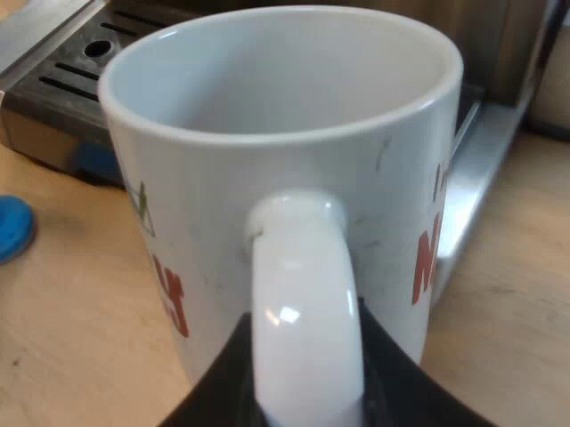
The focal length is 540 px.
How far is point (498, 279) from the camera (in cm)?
31.1
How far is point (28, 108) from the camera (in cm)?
35.2
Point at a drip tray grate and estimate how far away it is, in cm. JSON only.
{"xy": [80, 67], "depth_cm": 36.7}
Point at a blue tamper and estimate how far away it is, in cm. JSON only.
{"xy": [11, 227], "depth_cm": 34.5}
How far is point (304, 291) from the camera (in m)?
0.083
